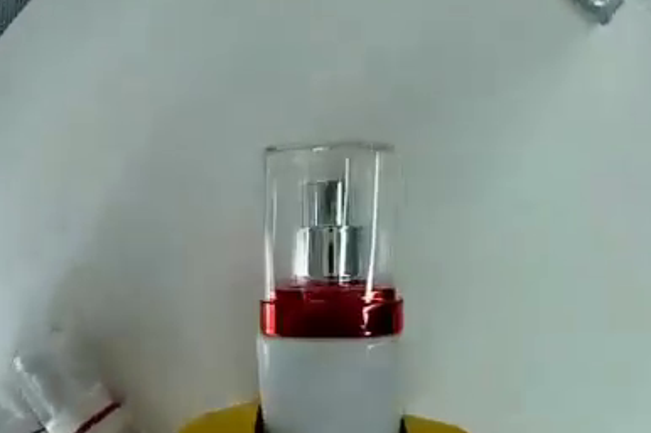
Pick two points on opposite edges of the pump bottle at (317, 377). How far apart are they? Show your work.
Physical size ≈ 3.6 cm
Opposite edges: (258, 377), (400, 377)
Apparent size = 400 - 258 = 142 px
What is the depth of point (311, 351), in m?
0.081
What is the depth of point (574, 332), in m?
0.125
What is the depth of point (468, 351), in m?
0.123
